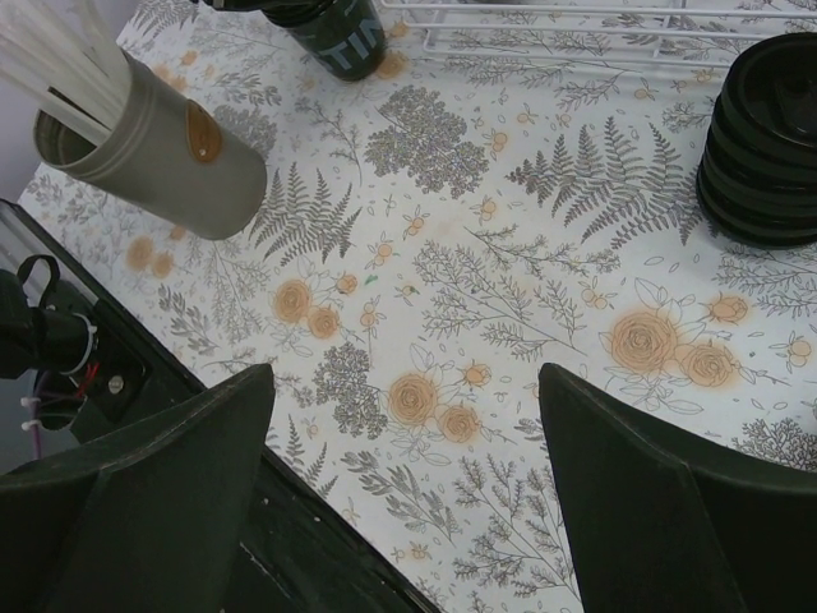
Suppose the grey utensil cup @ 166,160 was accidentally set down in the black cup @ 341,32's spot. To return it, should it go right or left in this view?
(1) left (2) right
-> 1
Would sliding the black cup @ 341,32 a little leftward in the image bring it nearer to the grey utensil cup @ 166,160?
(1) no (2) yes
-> 2
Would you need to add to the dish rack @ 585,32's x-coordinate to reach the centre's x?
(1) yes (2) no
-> 2
